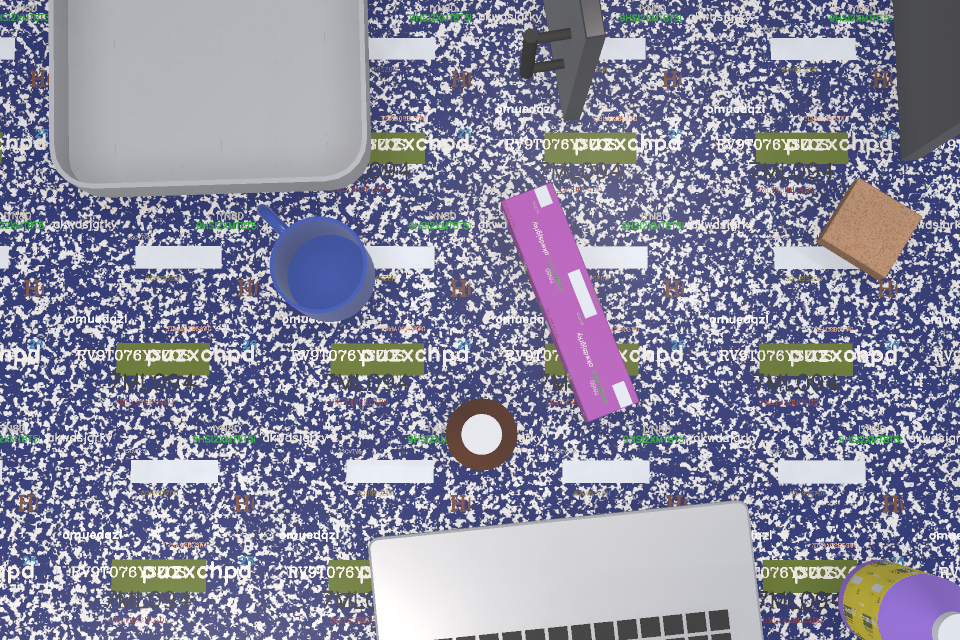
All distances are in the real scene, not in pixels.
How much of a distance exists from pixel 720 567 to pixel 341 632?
0.32m

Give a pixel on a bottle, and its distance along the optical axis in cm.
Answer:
[481, 434], 99.6 cm

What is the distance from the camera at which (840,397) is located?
1136 millimetres

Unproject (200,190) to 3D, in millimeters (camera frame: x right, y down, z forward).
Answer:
(-235, -109, 1131)

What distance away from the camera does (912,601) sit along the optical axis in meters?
0.98

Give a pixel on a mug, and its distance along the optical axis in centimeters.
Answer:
(320, 266), 114.1 centimeters

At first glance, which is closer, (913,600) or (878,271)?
(913,600)

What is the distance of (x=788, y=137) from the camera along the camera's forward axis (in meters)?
1.15

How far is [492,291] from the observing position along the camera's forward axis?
114.3cm

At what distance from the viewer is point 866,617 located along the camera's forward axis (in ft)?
3.41

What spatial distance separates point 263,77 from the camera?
1.16 metres

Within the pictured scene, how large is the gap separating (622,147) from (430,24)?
19.7 cm

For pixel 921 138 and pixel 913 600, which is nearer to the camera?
pixel 913 600

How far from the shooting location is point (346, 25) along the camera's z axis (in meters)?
1.16

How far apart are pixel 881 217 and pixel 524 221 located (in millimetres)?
300

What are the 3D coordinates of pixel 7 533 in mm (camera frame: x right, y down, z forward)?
(-395, 179, 1126)

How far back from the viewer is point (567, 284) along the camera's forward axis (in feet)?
3.62

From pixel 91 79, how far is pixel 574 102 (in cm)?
41.6
